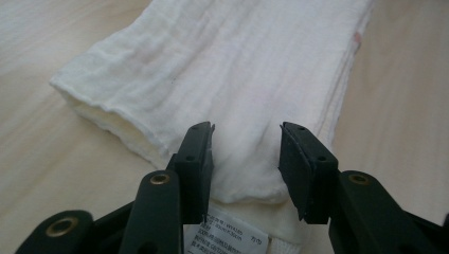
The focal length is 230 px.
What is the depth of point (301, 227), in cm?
8.8
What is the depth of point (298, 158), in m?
0.077
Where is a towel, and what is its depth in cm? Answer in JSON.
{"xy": [238, 64], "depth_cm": 12.6}
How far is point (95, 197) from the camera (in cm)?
10.0
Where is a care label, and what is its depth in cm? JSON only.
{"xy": [225, 235], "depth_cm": 8.0}
